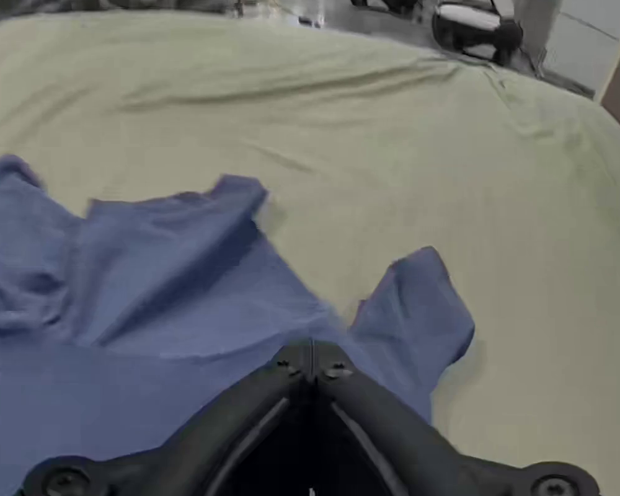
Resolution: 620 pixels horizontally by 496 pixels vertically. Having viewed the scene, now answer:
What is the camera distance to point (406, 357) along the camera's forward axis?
8.94 inches

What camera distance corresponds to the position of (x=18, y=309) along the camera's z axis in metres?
0.220

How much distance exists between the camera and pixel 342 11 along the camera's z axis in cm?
263.6

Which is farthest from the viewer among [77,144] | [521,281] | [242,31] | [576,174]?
[242,31]

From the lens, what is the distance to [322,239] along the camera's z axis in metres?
0.319

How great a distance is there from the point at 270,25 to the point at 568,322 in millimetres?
802

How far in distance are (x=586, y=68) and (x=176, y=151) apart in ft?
10.258

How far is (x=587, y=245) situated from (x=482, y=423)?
276 mm

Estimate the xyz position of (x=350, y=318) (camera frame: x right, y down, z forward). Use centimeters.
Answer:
(3.1, 5.5, 27.2)

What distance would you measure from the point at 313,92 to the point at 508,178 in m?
0.311

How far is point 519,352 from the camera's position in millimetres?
259

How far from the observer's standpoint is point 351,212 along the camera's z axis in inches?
13.58

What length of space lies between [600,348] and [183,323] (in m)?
0.370

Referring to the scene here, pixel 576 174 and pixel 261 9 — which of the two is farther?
pixel 261 9

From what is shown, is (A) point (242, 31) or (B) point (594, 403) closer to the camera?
(B) point (594, 403)

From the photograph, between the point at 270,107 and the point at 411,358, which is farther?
the point at 270,107

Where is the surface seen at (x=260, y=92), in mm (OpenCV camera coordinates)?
(-74, -227, 479)

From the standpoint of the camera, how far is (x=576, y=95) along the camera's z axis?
2.295 feet

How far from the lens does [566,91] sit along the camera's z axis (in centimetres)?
70.3

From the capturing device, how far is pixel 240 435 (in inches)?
2.85

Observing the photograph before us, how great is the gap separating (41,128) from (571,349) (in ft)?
2.185

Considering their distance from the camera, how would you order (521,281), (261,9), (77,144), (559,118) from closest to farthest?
1. (521,281)
2. (77,144)
3. (559,118)
4. (261,9)

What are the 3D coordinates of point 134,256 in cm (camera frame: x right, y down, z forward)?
(-14.2, 1.1, 26.6)
